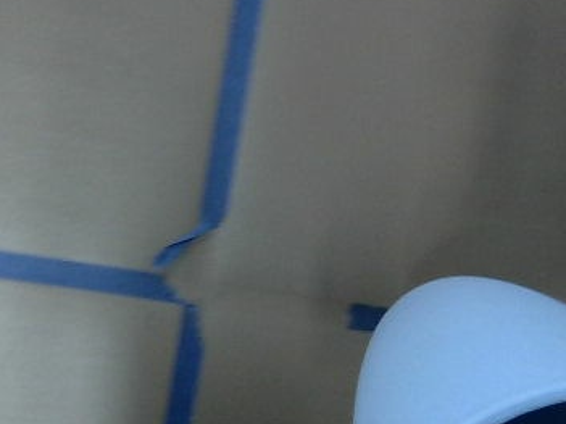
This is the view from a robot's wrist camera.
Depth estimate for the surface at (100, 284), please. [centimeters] Depth: 27.1 cm.
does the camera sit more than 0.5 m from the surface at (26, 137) No.
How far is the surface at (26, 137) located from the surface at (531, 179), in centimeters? Roughly 18.0 cm.
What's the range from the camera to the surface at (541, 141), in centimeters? About 26.7 cm.
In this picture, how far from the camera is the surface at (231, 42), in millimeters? Around 262 mm.
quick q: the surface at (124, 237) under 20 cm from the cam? No.
